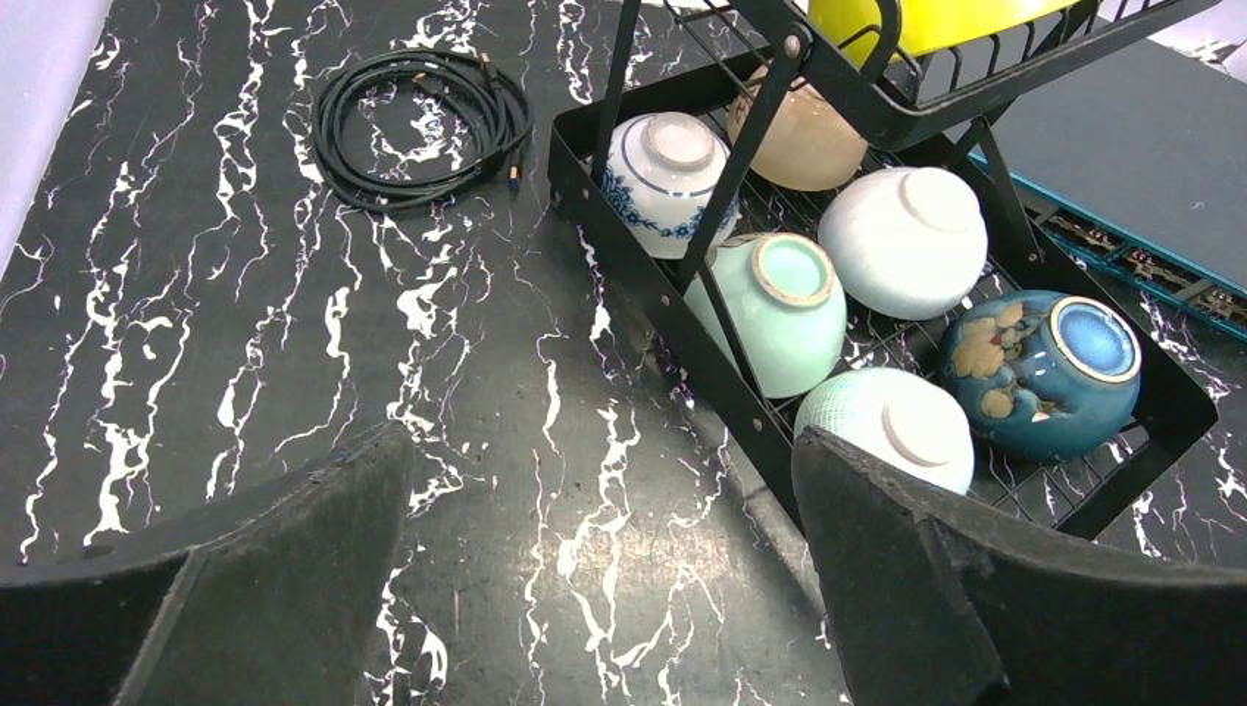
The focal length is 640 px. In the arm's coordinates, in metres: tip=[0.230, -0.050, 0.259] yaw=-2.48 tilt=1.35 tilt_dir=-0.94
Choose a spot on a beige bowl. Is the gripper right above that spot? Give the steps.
Beige bowl: at (812, 150)
Spot straight below the gripper: (538, 582)
Offset right in the image ≈ 0.183 m
Offset up in the image ≈ 0.303 m
Image right, in the arm's axes = (cos(yaw), sin(yaw)) = (cos(-2.48), sin(-2.48)) = (-0.789, -0.614)
Image up, in the arm's axes = (-sin(yaw), cos(yaw)) = (0.614, -0.789)
Move = offset right * image right + offset up * image up = 0.183 * (-0.789, -0.614) + 0.303 * (0.614, -0.789) = (0.042, -0.351) m
New position = tip + move = (0.230, -0.050) + (0.042, -0.351) = (0.272, -0.401) m
Length of the move = sqrt(0.042^2 + (-0.351)^2) = 0.354 m
Lined up (within 0.02 m)? 0.354 >= 0.02, so no
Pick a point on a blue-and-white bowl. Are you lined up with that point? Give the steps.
Blue-and-white bowl: at (668, 155)
Spot straight below the gripper: (538, 582)
Offset right in the image ≈ 0.065 m
Offset up in the image ≈ 0.257 m
Image right, in the arm's axes = (cos(yaw), sin(yaw)) = (cos(-2.48), sin(-2.48)) = (-0.789, -0.614)
Image up, in the arm's axes = (-sin(yaw), cos(yaw)) = (0.614, -0.789)
Move = offset right * image right + offset up * image up = 0.065 * (-0.789, -0.614) + 0.257 * (0.614, -0.789) = (0.107, -0.243) m
New position = tip + move = (0.230, -0.050) + (0.107, -0.243) = (0.337, -0.293) m
Length of the move = sqrt(0.107^2 + (-0.243)^2) = 0.266 m
Lined up (within 0.02 m)? 0.266 >= 0.02, so no
